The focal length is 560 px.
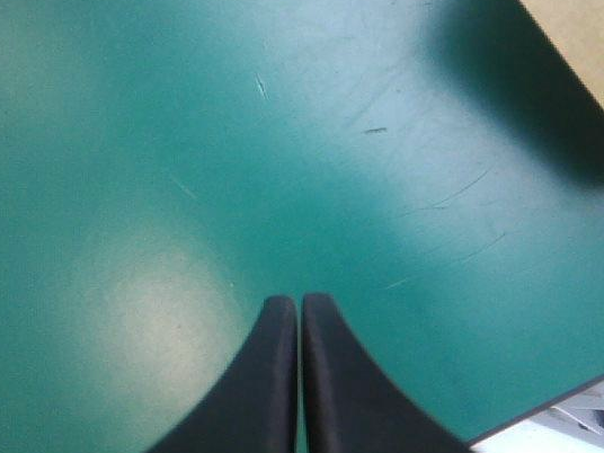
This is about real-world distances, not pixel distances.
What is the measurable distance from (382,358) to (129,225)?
4.74 inches

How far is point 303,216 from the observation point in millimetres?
232

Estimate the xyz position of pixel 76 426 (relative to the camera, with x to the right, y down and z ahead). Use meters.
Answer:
(-0.098, 0.087, 0.249)

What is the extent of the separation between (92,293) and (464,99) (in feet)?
0.579

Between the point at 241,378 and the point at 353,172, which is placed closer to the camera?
the point at 241,378

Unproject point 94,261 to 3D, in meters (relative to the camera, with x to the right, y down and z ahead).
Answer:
(-0.090, 0.015, 0.243)

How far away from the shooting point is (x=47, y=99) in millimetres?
240

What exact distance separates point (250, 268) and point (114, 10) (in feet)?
0.412

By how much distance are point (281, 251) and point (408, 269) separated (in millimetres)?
53

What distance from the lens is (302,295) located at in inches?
9.22

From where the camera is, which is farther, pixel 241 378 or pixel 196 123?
pixel 196 123

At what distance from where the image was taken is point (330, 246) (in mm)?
231

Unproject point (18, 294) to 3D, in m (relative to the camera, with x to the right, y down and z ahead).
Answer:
(-0.125, 0.030, 0.248)

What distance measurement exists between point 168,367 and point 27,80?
0.458ft

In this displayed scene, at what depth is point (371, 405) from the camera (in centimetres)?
7.8

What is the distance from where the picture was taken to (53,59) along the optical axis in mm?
239

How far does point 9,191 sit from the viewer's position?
0.805ft

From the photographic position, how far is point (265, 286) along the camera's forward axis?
0.235 metres

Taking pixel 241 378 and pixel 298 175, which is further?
pixel 298 175

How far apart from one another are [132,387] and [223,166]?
0.103 meters

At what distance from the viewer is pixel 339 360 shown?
0.090 meters
